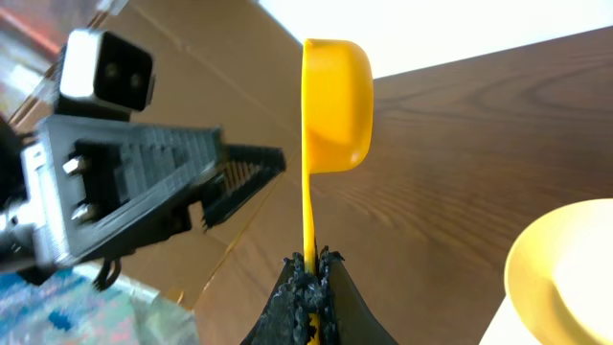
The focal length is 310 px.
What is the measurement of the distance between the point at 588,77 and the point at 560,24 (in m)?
0.102

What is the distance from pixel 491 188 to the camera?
38.3cm

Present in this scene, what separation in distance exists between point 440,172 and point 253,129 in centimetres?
55.9

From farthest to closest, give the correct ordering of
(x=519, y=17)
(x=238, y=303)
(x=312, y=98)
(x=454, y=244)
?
(x=238, y=303) → (x=519, y=17) → (x=454, y=244) → (x=312, y=98)

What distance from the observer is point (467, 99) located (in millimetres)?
508

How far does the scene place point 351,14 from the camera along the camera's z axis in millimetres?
668

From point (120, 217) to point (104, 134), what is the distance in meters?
0.035

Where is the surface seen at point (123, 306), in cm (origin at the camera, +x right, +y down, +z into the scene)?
(-47.8, 35.9, 81.7)

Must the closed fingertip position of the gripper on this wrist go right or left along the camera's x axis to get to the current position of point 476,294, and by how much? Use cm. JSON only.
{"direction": "right", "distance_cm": 18.3}

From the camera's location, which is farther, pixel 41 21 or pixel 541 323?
pixel 41 21

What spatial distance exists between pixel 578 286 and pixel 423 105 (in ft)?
1.356

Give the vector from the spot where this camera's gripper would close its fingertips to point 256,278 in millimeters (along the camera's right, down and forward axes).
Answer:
(-106, 206, 601)

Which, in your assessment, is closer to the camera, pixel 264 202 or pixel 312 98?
pixel 312 98

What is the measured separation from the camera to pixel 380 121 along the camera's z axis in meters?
0.680

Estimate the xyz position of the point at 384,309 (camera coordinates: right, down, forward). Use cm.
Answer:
(10.5, 17.9, 40.1)

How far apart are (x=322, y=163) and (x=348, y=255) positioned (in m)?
0.420

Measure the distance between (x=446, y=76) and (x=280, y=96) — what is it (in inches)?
18.33

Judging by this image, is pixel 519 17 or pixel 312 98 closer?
pixel 312 98

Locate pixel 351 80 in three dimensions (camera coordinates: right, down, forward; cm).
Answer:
(1.8, -3.4, 11.7)

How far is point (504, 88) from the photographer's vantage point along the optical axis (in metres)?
0.460

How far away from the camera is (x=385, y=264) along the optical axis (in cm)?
44.2

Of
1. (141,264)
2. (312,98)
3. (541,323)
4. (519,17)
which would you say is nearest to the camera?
(312,98)

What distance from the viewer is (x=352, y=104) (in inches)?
4.62

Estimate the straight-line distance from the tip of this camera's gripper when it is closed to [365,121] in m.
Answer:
0.064

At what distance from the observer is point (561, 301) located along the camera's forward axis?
237mm

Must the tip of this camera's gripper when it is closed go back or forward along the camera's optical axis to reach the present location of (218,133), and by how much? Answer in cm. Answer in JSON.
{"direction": "forward", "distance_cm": 3.4}

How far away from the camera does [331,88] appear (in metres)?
0.117
